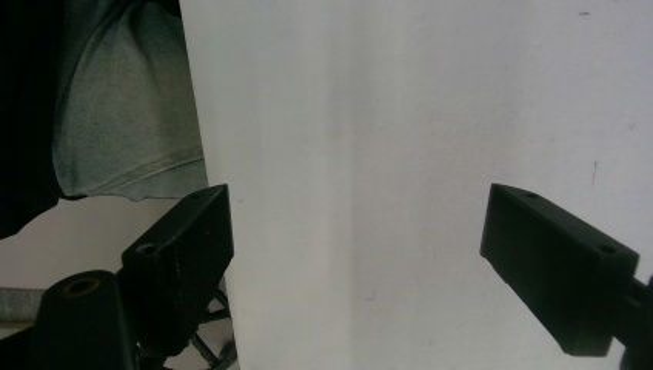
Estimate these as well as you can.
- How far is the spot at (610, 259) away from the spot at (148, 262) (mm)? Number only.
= 86
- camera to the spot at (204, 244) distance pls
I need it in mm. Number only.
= 80
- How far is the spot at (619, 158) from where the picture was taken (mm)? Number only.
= 195
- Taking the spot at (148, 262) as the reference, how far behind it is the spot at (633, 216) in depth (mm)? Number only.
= 138
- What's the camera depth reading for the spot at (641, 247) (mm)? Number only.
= 205
